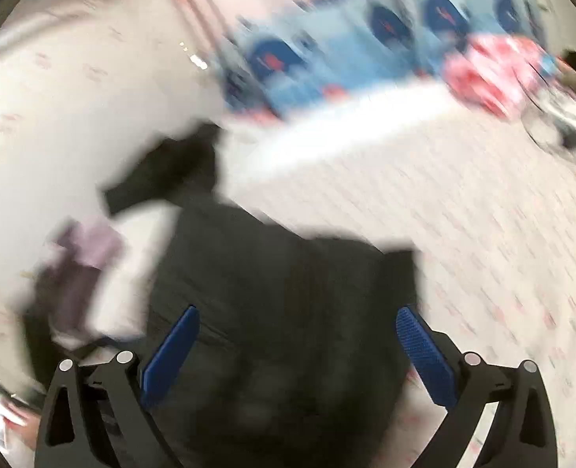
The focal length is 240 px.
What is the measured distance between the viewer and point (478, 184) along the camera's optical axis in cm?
29.8

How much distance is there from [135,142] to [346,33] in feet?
3.556

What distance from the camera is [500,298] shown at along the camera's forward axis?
17.6cm

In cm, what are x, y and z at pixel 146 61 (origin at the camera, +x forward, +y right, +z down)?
(95.0, -82.2, -99.1)

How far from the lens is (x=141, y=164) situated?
74.6cm

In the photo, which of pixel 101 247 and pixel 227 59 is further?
pixel 227 59

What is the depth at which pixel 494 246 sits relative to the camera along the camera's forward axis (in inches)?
8.65

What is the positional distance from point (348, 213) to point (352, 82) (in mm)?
705

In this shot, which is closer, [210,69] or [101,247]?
[101,247]

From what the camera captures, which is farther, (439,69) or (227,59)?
(227,59)

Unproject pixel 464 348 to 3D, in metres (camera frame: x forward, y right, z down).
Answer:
(0.171, 0.171, 0.111)

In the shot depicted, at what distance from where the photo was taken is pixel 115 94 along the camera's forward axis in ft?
2.782

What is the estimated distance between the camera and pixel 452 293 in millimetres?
222

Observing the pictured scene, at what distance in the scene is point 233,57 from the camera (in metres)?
0.844

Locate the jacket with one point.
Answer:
(289, 296)

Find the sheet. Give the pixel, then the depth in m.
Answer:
(493, 237), 0.227 m

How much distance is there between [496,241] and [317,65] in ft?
2.960

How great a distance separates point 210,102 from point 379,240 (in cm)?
120.4

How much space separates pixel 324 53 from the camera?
0.757 meters
